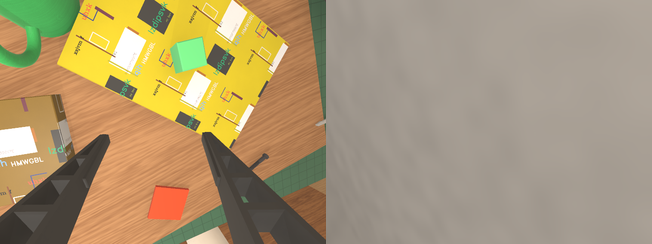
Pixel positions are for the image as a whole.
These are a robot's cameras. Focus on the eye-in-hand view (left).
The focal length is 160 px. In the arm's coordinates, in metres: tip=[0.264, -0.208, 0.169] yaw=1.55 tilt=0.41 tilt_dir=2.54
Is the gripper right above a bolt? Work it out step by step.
Bolt: at (259, 161)
Where the gripper would land: (142, 114)
Offset right in the image ≈ 0.179 m
Offset up in the image ≈ -0.085 m
Image right, in the arm's axes = (cos(yaw), sin(yaw)) = (cos(1.55), sin(1.55)) = (0.021, 1.000)
Image up, in the arm's axes = (-sin(yaw), cos(yaw)) = (-1.000, 0.021)
Move = offset right × image right + offset up × image up = 0.179 × (0.021, 1.000) + (-0.085) × (-1.000, 0.021) = (0.089, 0.177) m
Goal = tip + move = (0.264, -0.208) + (0.089, 0.177) = (0.353, -0.031) m
Distance to move = √(0.089² + 0.177²) = 0.198 m
Lined up (within 0.02 m)? 0.198 ≥ 0.02, so no
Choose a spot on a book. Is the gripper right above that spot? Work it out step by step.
Book: at (145, 65)
Where the gripper would land: (142, 114)
Offset right in the image ≈ 0.006 m
Offset up in the image ≈ 0.058 m
Image right, in the arm's axes = (cos(yaw), sin(yaw)) = (cos(1.55), sin(1.55)) = (0.021, 1.000)
Image up, in the arm's axes = (-sin(yaw), cos(yaw)) = (-1.000, 0.021)
Move = offset right × image right + offset up × image up = 0.006 × (0.021, 1.000) + 0.058 × (-1.000, 0.021) = (-0.058, 0.007) m
Goal = tip + move = (0.264, -0.208) + (-0.058, 0.007) = (0.206, -0.201) m
Distance to move = √((-0.058)² + 0.007²) = 0.058 m
Lined up (within 0.02 m)? 0.058 ≥ 0.02, so no
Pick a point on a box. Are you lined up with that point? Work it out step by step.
Box: at (31, 143)
Where the gripper would land: (142, 114)
Offset right in the image ≈ -0.115 m
Offset up in the image ≈ -0.018 m
Image right, in the arm's axes = (cos(yaw), sin(yaw)) = (cos(1.55), sin(1.55)) = (0.021, 1.000)
Image up, in the arm's axes = (-sin(yaw), cos(yaw)) = (-1.000, 0.021)
Move = offset right × image right + offset up × image up = -0.115 × (0.021, 1.000) + (-0.018) × (-1.000, 0.021) = (0.016, -0.115) m
Goal = tip + move = (0.264, -0.208) + (0.016, -0.115) = (0.280, -0.323) m
Distance to move = √(0.016² + (-0.115)²) = 0.116 m
Lined up (within 0.02 m)? 0.116 ≥ 0.02, so no
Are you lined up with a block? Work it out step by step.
Block: at (188, 54)
Where the gripper would land: (142, 114)
Offset right in the image ≈ 0.047 m
Offset up in the image ≈ 0.064 m
Image right, in the arm's axes = (cos(yaw), sin(yaw)) = (cos(1.55), sin(1.55)) = (0.021, 1.000)
Image up, in the arm's axes = (-sin(yaw), cos(yaw)) = (-1.000, 0.021)
Move = offset right × image right + offset up × image up = 0.047 × (0.021, 1.000) + 0.064 × (-1.000, 0.021) = (-0.063, 0.048) m
Goal = tip + move = (0.264, -0.208) + (-0.063, 0.048) = (0.201, -0.160) m
Distance to move = √((-0.063)² + 0.048²) = 0.079 m
Lined up (within 0.02 m)? 0.079 ≥ 0.02, so no
